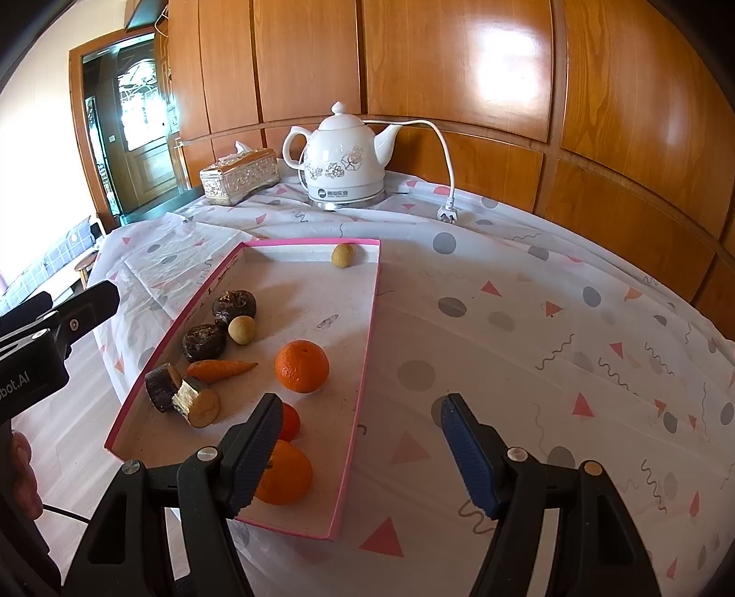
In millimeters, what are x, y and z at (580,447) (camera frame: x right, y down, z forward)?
(174, 115, 157)

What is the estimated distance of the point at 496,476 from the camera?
60 millimetres

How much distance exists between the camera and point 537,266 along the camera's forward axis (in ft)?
1.068

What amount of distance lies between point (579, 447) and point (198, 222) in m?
0.700

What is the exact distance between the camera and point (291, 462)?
0.135 meters

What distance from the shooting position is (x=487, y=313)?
275mm

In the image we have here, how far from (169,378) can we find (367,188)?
42.5 centimetres

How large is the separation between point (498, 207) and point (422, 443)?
42.0 centimetres

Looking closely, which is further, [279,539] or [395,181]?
[395,181]

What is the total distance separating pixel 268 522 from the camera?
0.412 ft

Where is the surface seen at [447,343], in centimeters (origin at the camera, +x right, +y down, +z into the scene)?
(7.1, 3.9, 24.3)

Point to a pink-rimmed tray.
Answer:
(362,362)

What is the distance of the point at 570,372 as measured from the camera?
216 mm

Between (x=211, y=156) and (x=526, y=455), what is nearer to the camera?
(x=526, y=455)

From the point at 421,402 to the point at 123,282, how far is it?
0.494m

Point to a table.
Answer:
(529,321)

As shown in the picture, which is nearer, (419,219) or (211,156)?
(419,219)

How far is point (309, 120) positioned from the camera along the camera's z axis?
60.6 centimetres

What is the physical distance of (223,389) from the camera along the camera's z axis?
203mm
